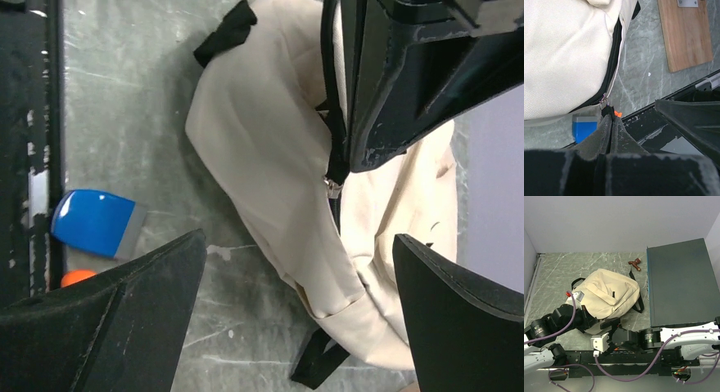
1. distance left right from fingers to the black rail at pixel (2, 147)? Give it in centimeters.
19.1 cm left
2. find the forward offset of the black rail at pixel (2, 147) from the fingertips along the gripper's pointing direction
Give it in centimeters.
around 8.4 cm
